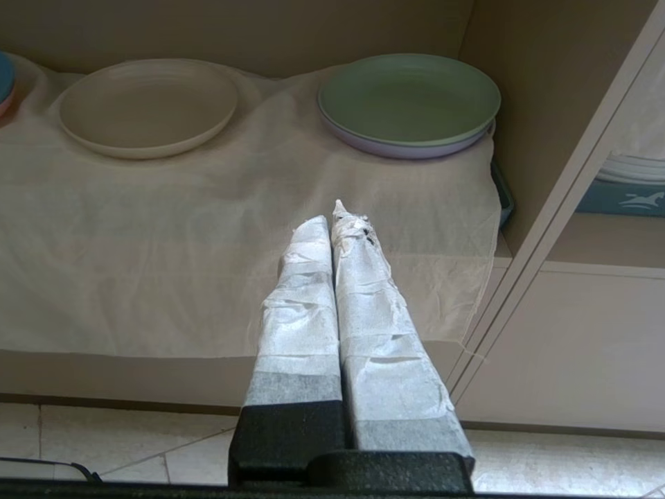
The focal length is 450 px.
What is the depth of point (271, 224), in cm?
43.9
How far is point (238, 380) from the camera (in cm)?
63.4
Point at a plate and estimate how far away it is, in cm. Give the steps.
Position in the image: (147, 106)
Opposite edges: (59, 115), (238, 103)
Size in the image = √((238 − 59)² + (115 − 103)²) = 179 px
Physical size ≈ 19.9 cm
Depth = focal length × physical size ÷ size in the image = 450 × 19.9 ÷ 179 = 50.0 cm
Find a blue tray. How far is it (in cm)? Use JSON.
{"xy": [652, 182], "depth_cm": 48.7}
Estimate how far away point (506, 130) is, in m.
0.470
